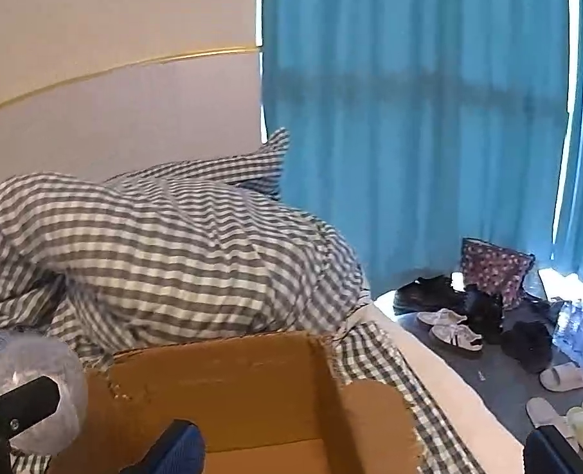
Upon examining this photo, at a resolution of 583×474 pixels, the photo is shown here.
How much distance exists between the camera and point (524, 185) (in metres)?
1.780

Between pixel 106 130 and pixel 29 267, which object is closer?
pixel 29 267

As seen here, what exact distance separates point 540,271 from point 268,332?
2069 millimetres

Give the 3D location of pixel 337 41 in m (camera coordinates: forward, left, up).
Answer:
(1.392, -0.139, 0.755)

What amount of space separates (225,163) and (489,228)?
1470 mm

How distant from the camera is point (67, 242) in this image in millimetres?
406

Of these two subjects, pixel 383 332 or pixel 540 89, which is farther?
pixel 540 89

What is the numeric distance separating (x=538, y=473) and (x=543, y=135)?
2.090m

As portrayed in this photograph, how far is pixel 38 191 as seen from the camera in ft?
1.452

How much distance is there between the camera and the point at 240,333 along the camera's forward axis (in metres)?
0.400

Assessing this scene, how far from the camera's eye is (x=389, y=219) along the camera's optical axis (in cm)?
170.6

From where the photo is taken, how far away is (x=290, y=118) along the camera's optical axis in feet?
4.793

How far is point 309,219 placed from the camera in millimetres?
582

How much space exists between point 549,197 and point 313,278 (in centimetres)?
192.1

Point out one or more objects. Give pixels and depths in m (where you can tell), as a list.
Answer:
- jar (9, 381)
- box (263, 394): 0.391 m

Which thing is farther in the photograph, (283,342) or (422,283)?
(422,283)

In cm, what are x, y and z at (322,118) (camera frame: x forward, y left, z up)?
(148.3, -10.4, 45.6)

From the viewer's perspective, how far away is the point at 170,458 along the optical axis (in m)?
0.083
